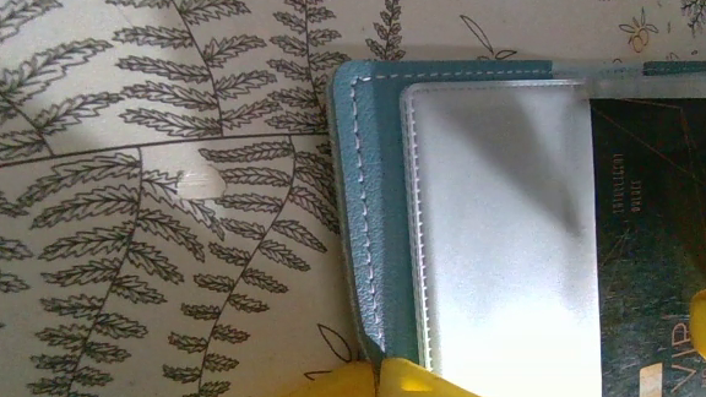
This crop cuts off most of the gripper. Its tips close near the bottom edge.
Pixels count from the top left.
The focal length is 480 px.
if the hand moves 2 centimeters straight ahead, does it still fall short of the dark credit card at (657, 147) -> Yes.
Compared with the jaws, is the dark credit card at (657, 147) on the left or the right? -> Right.
